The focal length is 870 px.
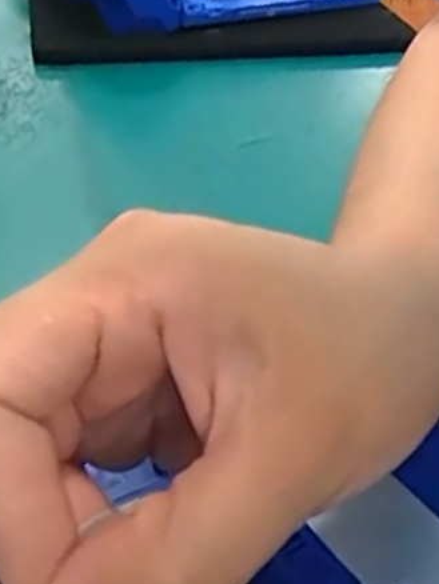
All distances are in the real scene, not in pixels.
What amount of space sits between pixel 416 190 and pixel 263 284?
8.5cm

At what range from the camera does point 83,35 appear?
51.2cm

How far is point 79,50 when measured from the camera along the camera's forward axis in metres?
0.511

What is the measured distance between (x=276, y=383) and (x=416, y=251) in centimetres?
6.6

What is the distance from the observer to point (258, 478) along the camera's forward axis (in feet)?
0.477

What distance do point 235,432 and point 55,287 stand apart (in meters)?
0.039

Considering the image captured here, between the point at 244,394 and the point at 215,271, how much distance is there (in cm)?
2.2

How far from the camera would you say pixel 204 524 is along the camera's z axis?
14.1 cm

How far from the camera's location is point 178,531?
0.140 meters

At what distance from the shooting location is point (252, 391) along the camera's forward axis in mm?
151

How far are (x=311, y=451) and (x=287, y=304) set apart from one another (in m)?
0.026

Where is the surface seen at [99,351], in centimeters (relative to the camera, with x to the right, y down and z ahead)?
(-2.0, 1.0, 14.6)

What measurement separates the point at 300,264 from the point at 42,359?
52mm

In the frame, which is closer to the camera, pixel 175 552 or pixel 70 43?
pixel 175 552

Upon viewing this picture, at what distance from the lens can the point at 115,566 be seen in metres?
0.138

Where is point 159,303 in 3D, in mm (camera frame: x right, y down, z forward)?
(-10, 2, 146)

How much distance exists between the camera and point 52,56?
50.7 cm

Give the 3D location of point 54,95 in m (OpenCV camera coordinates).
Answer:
(-0.093, -0.110, 0.483)

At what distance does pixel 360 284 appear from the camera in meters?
0.174
